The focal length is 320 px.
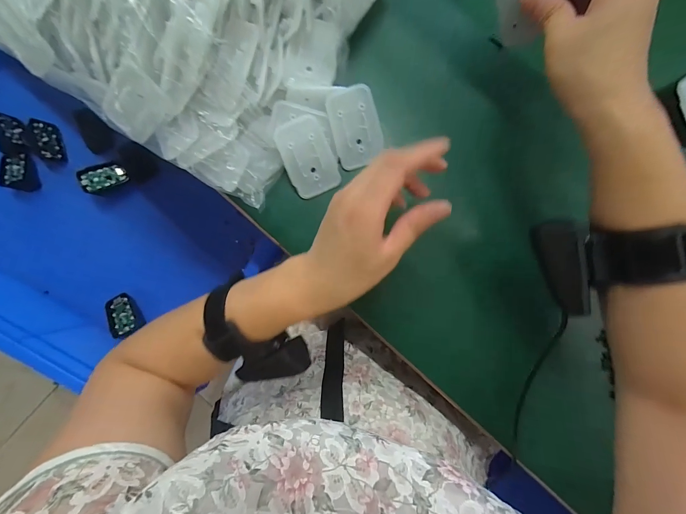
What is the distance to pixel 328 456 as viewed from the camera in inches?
8.36

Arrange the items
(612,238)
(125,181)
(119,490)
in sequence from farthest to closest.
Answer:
1. (125,181)
2. (612,238)
3. (119,490)

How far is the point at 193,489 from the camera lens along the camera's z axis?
159 mm

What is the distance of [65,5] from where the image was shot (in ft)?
0.789

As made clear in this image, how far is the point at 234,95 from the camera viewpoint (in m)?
0.271

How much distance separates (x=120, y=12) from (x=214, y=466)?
1.040 feet

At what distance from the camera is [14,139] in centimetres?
52.3

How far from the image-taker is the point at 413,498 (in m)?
0.214

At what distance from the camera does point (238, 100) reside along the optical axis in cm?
27.1

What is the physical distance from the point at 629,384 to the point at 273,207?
0.317 metres

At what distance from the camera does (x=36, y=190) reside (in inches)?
21.83

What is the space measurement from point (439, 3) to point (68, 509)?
45.3cm

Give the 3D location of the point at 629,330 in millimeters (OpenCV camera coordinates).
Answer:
(191, 49, 213)

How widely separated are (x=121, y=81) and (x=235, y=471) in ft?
0.995

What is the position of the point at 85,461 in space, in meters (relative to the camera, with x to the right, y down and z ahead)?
(-0.148, 0.117, 0.183)

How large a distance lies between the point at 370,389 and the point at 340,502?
0.150m

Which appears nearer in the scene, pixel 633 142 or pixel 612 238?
pixel 633 142

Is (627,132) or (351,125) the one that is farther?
(351,125)

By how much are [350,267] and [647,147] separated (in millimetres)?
190

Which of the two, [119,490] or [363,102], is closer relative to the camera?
[119,490]

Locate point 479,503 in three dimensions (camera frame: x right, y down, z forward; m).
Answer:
(0.089, 0.161, 0.209)

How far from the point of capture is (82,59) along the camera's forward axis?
26.6 cm

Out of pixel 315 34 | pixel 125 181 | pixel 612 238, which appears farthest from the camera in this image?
pixel 125 181
